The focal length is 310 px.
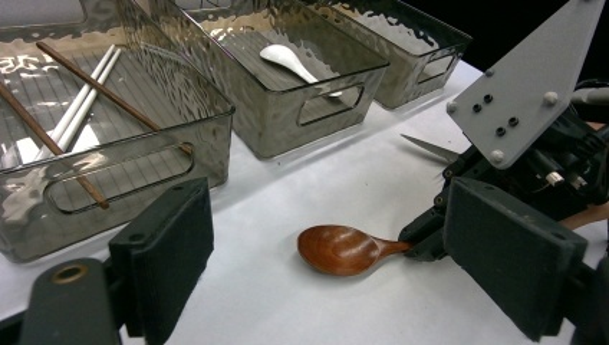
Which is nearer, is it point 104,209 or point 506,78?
point 506,78

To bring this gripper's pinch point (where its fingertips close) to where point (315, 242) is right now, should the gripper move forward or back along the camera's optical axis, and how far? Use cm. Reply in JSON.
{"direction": "forward", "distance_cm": 11.0}

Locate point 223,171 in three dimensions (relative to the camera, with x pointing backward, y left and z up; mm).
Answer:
(-254, 66, 1)

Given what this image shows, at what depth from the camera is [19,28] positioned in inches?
12.42

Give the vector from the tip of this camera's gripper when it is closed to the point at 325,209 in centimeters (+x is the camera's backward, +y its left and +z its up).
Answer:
(-15.8, -0.9, -2.4)

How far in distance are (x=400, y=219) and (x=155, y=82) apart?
28.8cm

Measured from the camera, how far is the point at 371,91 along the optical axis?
1.081 ft

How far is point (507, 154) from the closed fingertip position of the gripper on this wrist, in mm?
107

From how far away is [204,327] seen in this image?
0.622ft

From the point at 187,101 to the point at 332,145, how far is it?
0.15 metres

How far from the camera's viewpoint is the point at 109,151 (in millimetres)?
173

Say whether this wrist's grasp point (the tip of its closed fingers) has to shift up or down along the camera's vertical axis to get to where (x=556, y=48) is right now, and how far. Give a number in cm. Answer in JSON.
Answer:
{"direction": "up", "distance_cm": 6.8}

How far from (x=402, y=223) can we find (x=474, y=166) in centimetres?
8.0

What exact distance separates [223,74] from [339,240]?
18.4cm

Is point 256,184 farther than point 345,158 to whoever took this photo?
No

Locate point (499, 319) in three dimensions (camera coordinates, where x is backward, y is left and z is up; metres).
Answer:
(-0.233, -0.147, -0.111)

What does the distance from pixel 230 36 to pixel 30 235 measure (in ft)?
1.19

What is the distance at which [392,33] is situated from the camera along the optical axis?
0.51 m

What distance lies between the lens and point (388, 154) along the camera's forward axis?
0.34 meters

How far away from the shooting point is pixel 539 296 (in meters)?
0.07

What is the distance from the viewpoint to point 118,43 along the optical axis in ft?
1.21

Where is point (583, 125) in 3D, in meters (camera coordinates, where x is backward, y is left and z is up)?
(-0.160, -0.145, 0.024)

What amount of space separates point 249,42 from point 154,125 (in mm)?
225

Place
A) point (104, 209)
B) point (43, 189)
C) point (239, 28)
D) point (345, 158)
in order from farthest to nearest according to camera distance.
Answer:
1. point (239, 28)
2. point (345, 158)
3. point (104, 209)
4. point (43, 189)

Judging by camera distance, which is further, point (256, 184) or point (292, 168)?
point (292, 168)

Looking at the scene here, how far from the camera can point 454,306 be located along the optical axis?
233 millimetres

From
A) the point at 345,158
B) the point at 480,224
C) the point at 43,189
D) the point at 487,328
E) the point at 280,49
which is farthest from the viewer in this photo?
the point at 280,49
